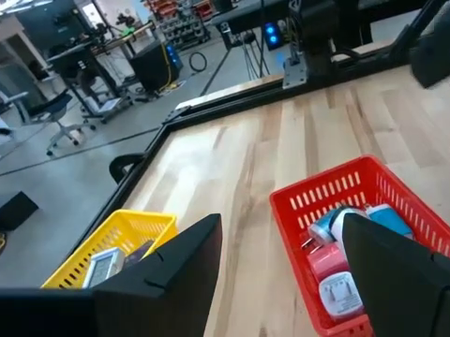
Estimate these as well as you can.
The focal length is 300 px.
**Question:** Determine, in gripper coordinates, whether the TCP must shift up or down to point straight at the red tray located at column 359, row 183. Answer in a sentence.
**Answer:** Go down.

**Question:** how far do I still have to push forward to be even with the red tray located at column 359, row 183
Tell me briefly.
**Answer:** The red tray located at column 359, row 183: 0.196 meters.

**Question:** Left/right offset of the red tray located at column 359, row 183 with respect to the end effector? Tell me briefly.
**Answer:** Approximately 0.096 meters to the right.

